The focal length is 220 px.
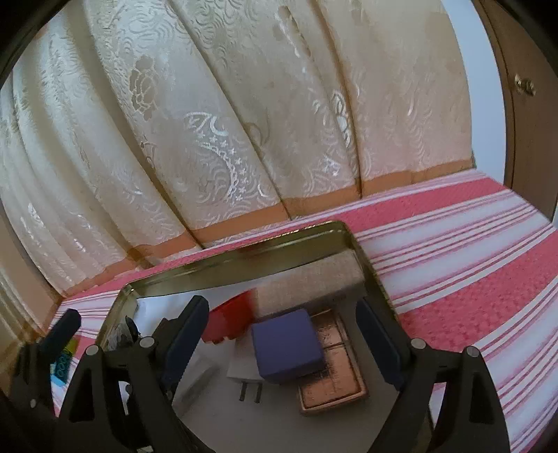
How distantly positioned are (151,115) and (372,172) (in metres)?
0.32

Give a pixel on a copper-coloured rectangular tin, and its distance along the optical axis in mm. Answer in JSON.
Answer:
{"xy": [335, 380], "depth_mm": 107}

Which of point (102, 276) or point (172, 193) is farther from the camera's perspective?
point (102, 276)

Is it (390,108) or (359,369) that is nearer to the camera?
(359,369)

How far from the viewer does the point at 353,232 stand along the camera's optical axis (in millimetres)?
256

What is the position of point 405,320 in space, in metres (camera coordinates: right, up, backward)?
(0.102, -0.066, -0.145)

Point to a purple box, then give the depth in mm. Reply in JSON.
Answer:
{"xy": [285, 345], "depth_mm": 118}

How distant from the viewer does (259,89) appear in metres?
0.22

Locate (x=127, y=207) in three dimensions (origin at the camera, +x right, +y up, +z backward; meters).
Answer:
(-0.248, 0.053, -0.279)

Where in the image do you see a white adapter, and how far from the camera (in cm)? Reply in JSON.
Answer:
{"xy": [244, 369], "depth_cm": 13.1}

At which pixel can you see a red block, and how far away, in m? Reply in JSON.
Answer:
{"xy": [230, 320], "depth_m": 0.157}

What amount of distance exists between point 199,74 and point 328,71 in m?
0.15

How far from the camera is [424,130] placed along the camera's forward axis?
239 millimetres

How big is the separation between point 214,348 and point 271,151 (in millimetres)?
247

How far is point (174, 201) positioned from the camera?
0.29m

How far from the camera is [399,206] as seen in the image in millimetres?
264

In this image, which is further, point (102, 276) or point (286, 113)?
point (102, 276)

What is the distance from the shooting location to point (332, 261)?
0.584 feet

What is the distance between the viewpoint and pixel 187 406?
0.13 meters

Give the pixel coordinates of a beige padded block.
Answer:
(310, 282)

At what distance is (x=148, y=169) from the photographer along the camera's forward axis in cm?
26.8

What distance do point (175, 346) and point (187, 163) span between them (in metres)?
0.25
